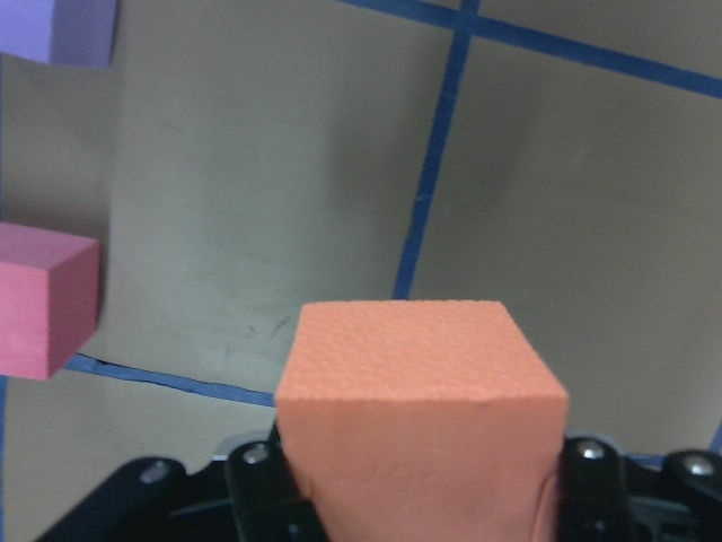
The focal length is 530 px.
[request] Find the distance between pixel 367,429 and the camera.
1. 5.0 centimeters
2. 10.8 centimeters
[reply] 2
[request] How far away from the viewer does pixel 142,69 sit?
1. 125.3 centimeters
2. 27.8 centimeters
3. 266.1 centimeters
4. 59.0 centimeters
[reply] 2
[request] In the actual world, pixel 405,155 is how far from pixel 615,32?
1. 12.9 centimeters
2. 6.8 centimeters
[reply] 1
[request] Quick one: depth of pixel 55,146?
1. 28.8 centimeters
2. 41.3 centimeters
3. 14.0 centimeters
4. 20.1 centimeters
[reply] 1
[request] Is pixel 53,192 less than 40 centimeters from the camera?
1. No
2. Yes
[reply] 2
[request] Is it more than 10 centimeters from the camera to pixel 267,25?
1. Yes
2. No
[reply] 1
